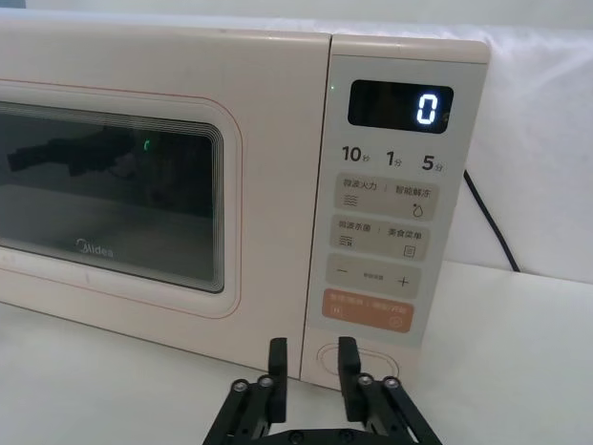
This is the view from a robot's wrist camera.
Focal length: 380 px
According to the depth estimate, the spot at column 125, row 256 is 29.8 cm from the camera.
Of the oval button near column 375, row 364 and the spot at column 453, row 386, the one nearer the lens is the oval button near column 375, row 364.
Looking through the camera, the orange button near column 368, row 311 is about 24.8 cm away.
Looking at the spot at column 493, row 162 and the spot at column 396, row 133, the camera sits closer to the spot at column 396, row 133.
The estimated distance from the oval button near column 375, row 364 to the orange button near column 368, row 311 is 4.3 cm.
